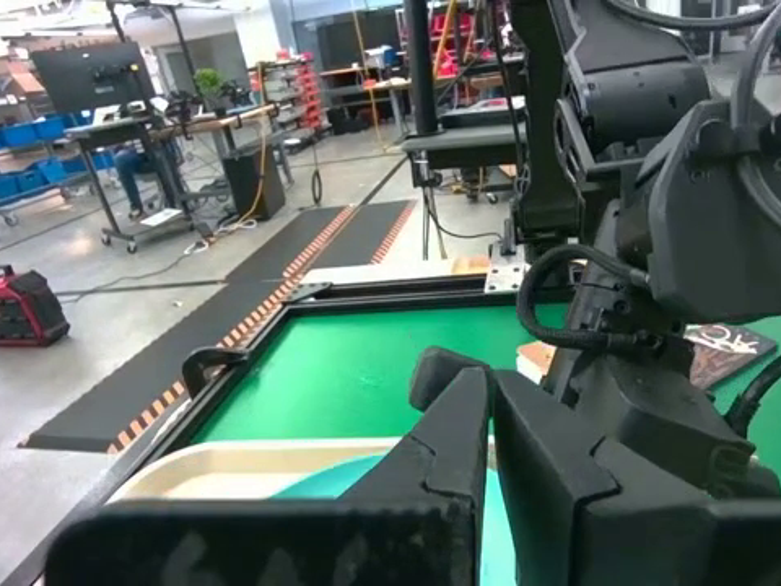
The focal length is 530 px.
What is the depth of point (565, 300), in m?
0.678
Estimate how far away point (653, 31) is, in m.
0.295
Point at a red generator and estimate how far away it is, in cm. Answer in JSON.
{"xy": [8, 306], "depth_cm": 275.8}
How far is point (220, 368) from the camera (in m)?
0.636
